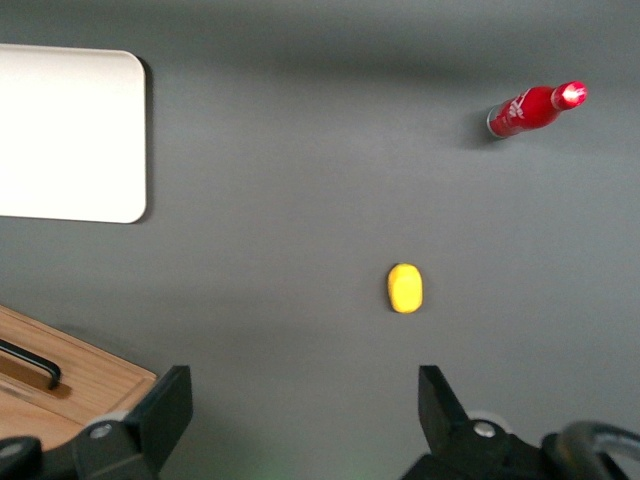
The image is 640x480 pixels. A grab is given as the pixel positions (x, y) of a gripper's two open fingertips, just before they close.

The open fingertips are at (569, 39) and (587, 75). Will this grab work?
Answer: No

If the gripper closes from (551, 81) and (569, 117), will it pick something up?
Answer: Yes

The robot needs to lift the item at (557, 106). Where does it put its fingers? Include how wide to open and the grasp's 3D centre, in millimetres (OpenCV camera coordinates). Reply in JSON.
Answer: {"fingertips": [[546, 81], [558, 124]], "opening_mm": 51, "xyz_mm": [264, -160, 442]}

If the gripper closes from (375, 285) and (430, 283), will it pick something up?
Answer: Yes

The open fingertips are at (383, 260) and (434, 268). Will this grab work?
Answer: No

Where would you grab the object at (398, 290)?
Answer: [[381, 286], [424, 285]]

